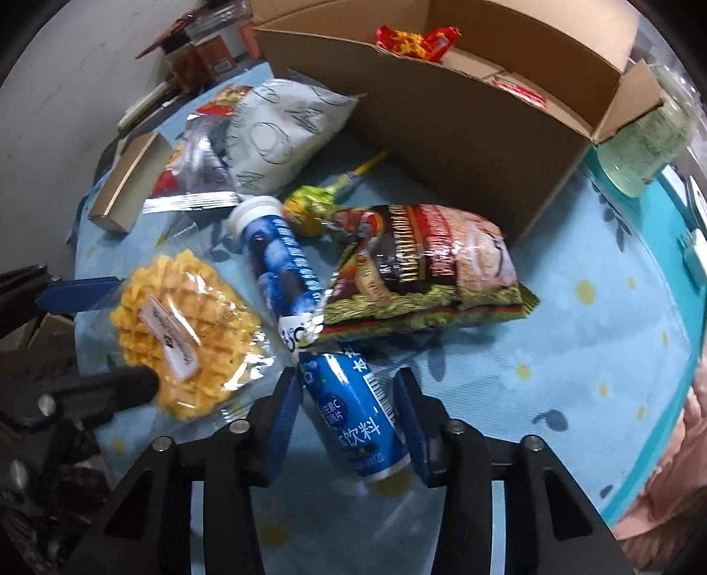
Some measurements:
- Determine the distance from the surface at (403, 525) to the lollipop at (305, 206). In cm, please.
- 17.2 centimetres
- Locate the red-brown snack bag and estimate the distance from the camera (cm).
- (433, 261), 8.6 centimetres
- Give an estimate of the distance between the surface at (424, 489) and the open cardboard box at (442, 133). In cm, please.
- 16.9 centimetres
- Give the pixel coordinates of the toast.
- Not found
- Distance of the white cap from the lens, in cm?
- 13.1 centimetres
